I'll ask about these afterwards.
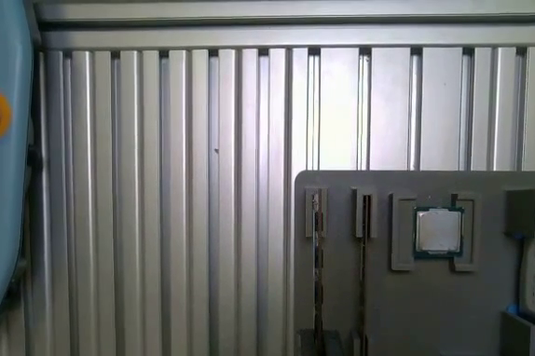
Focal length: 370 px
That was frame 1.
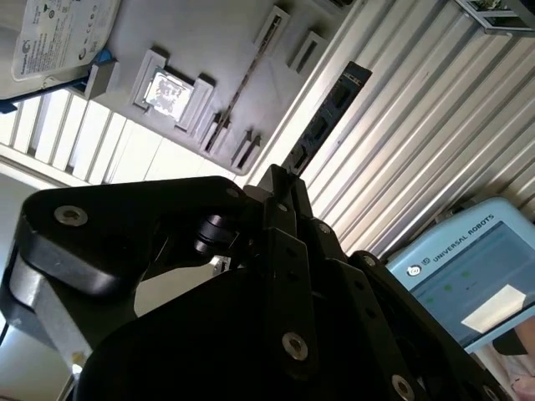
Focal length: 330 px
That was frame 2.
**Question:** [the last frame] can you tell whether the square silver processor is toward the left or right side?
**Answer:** left

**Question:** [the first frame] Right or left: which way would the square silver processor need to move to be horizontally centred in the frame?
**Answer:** left

